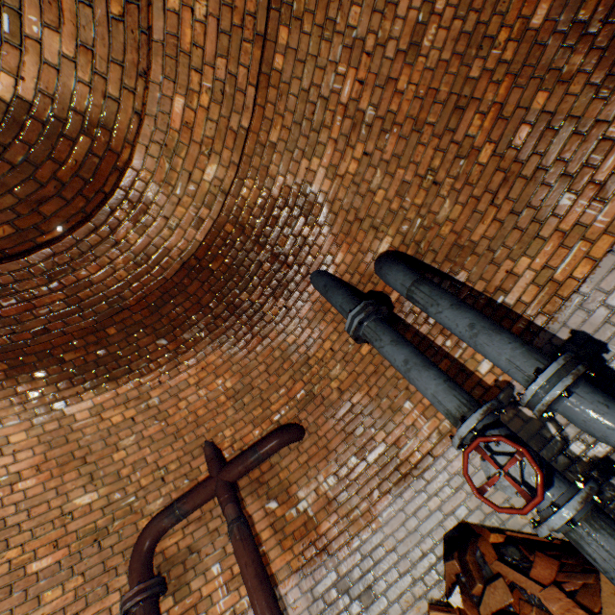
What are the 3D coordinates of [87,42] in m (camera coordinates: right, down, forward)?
(-1.44, -1.73, 2.01)

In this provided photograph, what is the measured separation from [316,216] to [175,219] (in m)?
1.44

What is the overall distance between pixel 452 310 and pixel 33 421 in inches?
162

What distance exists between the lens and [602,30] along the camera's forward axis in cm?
212

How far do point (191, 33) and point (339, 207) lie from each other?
1.85 metres

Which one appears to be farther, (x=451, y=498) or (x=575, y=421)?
(x=451, y=498)

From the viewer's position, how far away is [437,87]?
271cm

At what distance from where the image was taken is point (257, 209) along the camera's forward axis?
327 centimetres

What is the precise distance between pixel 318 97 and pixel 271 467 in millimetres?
3897

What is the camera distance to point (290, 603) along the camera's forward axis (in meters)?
2.83

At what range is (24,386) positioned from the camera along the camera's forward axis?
120 inches

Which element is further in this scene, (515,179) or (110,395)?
(110,395)

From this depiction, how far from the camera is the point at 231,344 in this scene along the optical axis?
3.74 m

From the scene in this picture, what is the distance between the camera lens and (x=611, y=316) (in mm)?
2246

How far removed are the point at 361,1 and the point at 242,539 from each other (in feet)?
15.8

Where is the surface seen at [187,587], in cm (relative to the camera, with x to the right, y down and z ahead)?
(-115, 270, 297)

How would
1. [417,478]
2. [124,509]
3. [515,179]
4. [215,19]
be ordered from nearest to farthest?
1. [215,19]
2. [515,179]
3. [417,478]
4. [124,509]

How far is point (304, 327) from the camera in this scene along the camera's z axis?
3.74 metres

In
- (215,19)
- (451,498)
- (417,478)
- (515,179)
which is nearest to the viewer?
(215,19)

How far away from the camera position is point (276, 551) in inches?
122

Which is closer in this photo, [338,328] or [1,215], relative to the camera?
[1,215]

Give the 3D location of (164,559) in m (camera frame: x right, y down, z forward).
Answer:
(-1.44, 2.54, 3.10)

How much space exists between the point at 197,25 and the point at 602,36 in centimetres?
284
